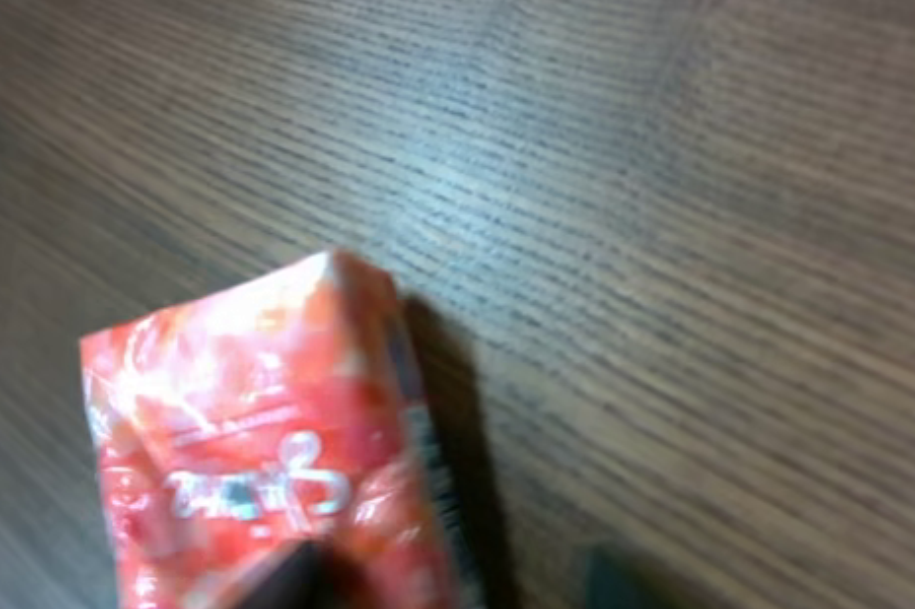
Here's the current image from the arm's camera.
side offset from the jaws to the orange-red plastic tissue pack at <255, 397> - 3.0 cm left.
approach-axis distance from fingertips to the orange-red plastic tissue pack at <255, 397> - 1.2 cm.
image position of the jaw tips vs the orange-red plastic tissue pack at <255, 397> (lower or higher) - Lower.
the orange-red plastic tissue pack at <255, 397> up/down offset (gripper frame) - 2.3 cm up.
